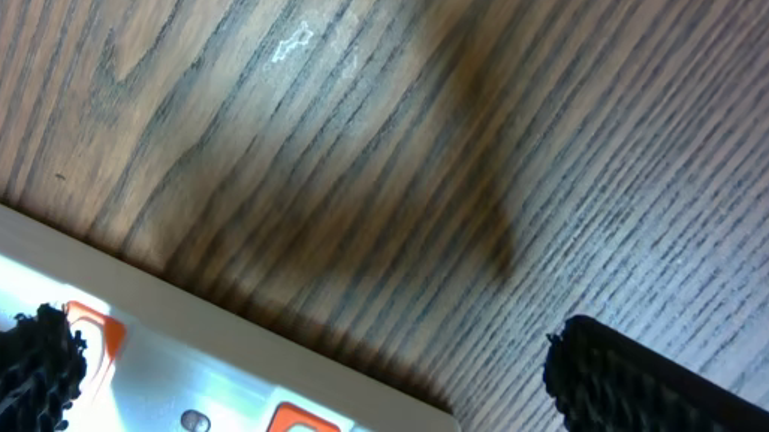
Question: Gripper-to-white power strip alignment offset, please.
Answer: left by 0.030 meters / down by 0.016 meters

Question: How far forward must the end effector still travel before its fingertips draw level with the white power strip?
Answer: 0.006 meters

